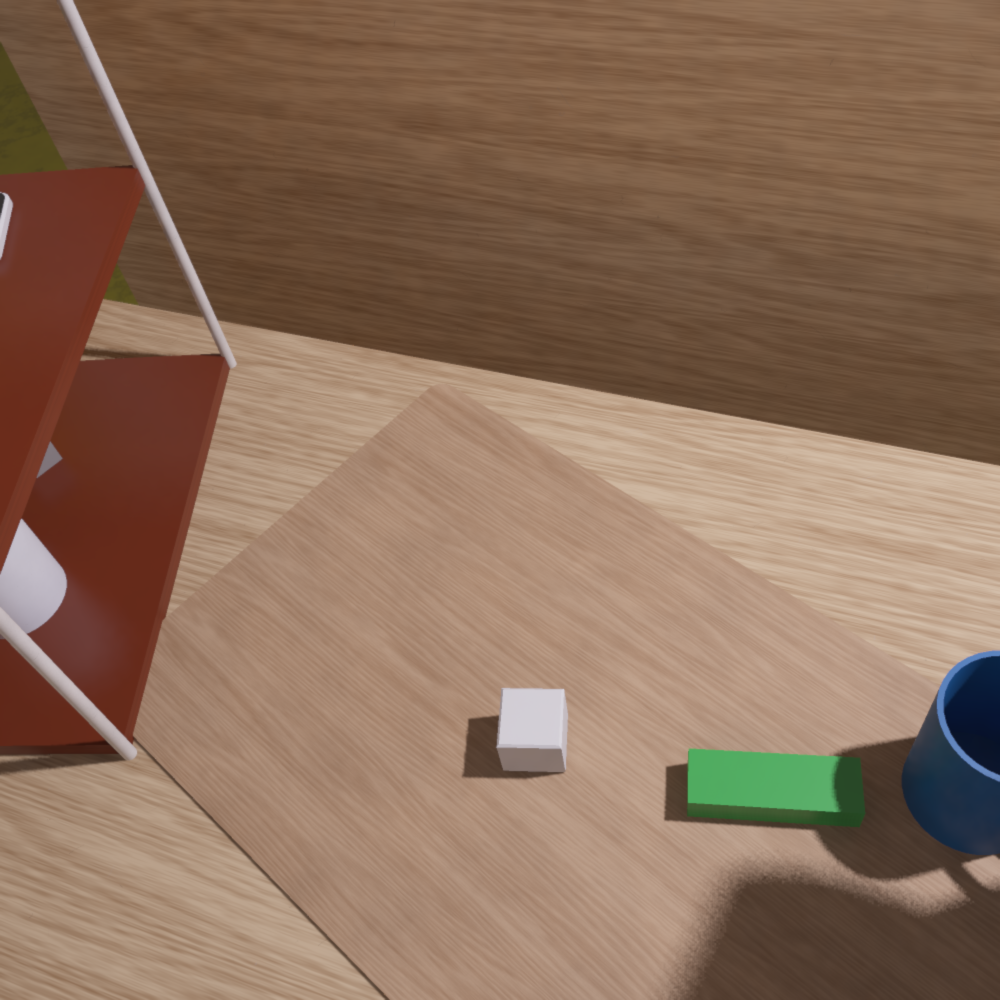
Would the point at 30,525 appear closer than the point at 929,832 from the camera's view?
No

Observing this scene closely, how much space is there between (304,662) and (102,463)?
0.814ft

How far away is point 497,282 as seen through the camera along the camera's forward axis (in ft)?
3.35

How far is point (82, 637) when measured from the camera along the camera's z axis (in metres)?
0.73

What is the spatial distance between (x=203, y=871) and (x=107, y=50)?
715 millimetres

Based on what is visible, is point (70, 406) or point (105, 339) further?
point (105, 339)

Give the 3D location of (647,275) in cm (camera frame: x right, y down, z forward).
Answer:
(13.0, -19.7, 94.8)

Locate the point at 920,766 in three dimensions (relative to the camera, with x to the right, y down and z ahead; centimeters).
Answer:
(22.5, 14.3, 57.8)

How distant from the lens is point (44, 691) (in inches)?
28.06

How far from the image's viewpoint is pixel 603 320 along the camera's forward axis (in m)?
1.01

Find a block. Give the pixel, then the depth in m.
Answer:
(775,787), 0.607 m

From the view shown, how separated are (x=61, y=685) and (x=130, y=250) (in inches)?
27.58

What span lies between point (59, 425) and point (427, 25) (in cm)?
42.3

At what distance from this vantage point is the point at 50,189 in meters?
0.73

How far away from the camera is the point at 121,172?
2.405 feet

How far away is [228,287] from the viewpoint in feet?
3.84

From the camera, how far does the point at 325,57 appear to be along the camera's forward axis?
2.885ft

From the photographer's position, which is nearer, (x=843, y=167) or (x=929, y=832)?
(x=929, y=832)
